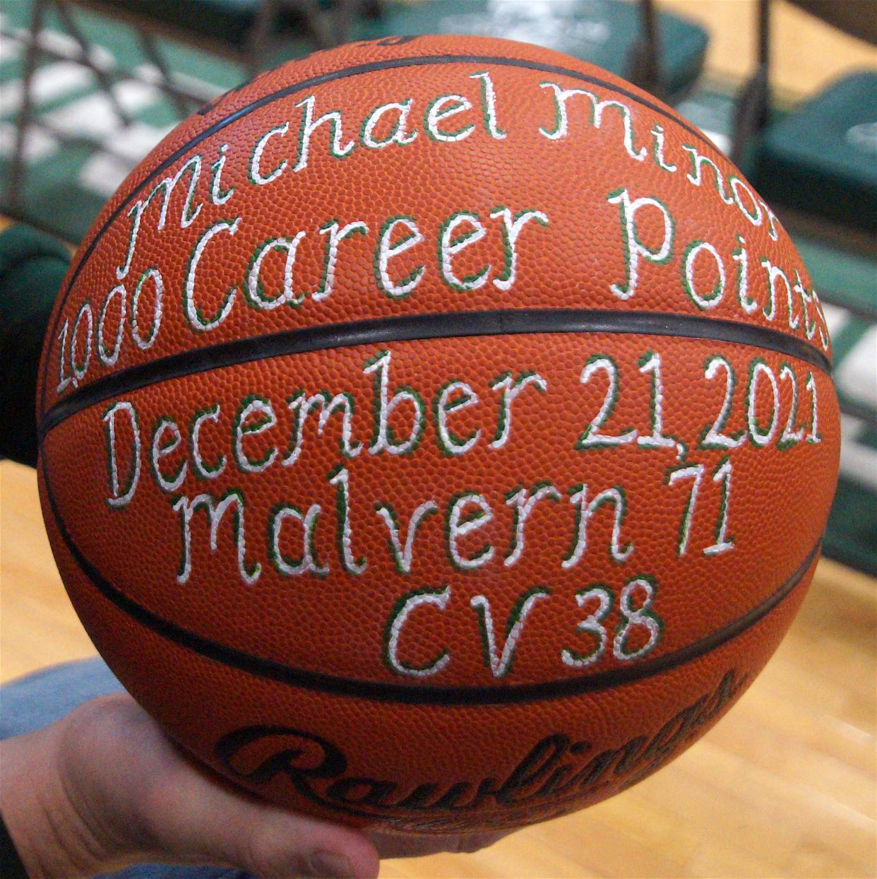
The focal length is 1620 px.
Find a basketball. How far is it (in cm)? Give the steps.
Pixel: (438, 436)
Edges: (44, 492), (831, 381)
Size in the image = sqrt((831 - 44)^2 + (492 - 381)^2) = 795 px
True size: about 23.7 cm
Distance = focal length * true size / size in the image = 1620 * 23.7 / 795 = 48.3 cm
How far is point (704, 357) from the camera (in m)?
0.48
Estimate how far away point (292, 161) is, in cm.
49.2
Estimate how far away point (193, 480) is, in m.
0.48
